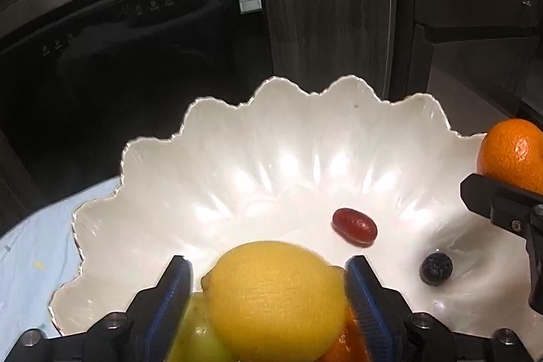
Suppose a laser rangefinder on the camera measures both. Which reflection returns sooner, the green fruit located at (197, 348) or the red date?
the green fruit
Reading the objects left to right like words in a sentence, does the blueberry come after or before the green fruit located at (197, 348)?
after
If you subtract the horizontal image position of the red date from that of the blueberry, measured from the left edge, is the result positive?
yes
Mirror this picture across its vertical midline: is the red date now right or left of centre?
left
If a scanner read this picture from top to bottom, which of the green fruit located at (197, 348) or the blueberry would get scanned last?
the green fruit
